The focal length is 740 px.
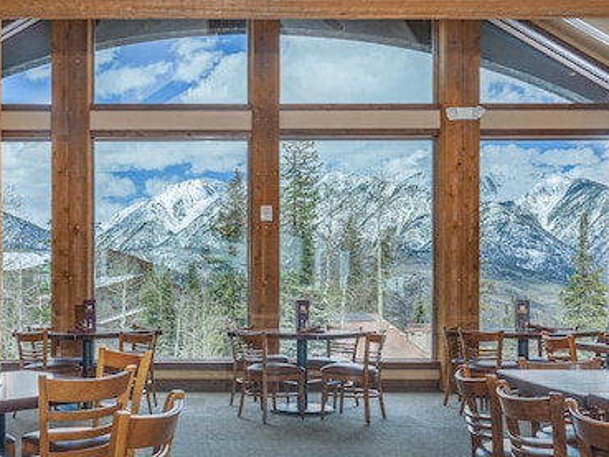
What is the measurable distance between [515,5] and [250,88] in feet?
17.1

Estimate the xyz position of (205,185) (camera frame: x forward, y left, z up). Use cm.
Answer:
(925, 121, 52)

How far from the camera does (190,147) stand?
9306mm

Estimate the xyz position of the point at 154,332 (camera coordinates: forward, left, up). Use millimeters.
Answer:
(7429, 1484, -1036)

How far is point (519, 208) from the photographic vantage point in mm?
9252

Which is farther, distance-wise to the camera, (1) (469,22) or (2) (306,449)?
(1) (469,22)

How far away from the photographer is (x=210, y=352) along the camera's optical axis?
30.0 ft

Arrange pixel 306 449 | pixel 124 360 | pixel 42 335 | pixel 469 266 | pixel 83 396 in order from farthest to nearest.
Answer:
pixel 469 266, pixel 42 335, pixel 306 449, pixel 124 360, pixel 83 396

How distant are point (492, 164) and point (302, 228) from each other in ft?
8.27

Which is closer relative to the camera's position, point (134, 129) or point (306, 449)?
point (306, 449)

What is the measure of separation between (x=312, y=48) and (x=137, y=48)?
7.09 feet

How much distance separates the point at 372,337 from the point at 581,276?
3.70 meters

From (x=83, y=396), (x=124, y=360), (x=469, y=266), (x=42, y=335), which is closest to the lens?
(x=83, y=396)

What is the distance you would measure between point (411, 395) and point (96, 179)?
4.63m

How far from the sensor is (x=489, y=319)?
29.9 ft

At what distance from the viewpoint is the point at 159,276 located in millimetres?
9319

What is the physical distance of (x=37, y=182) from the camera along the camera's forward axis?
30.5ft

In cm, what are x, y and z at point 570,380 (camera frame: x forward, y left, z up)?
(349, -128, -73)

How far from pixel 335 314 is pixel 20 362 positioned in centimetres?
363

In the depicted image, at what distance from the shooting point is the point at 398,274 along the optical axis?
9.19 m

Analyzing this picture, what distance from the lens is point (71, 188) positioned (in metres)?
9.13

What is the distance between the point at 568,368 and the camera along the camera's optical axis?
4392mm

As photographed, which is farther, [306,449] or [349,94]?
[349,94]
